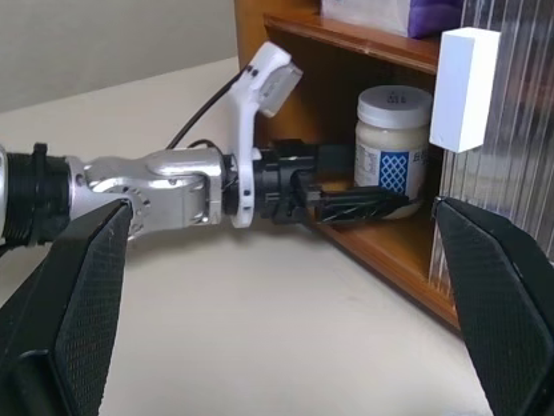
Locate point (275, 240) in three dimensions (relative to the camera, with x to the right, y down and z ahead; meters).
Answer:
(-0.002, 0.026, 0.432)

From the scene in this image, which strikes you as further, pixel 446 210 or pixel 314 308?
pixel 314 308

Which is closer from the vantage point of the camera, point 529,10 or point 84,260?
point 84,260

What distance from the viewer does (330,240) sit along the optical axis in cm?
42.9

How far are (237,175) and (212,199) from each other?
0.96 inches

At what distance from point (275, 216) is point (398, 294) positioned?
102 mm

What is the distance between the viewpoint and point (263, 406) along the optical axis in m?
0.302

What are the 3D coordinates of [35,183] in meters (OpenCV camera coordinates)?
(-0.147, -0.015, 0.309)

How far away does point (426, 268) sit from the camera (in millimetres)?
359

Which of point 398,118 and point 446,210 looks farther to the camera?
point 398,118

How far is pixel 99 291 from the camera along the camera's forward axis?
0.086 m

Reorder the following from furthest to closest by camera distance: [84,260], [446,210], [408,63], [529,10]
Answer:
1. [408,63]
2. [529,10]
3. [446,210]
4. [84,260]

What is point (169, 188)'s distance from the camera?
1.145ft

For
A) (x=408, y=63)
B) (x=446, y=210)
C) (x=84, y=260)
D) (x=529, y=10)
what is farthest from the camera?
(x=408, y=63)

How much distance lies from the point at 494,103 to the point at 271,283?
0.659ft

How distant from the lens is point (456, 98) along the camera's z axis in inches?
9.90

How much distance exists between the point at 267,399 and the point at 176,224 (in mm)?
130

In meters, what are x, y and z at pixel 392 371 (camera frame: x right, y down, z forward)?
(0.068, 0.096, 0.319)

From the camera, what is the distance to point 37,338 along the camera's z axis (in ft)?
0.221

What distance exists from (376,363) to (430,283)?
0.205 feet

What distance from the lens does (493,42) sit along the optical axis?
240 mm

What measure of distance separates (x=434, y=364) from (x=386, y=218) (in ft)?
0.393

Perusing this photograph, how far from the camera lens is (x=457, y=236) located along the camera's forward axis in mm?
102
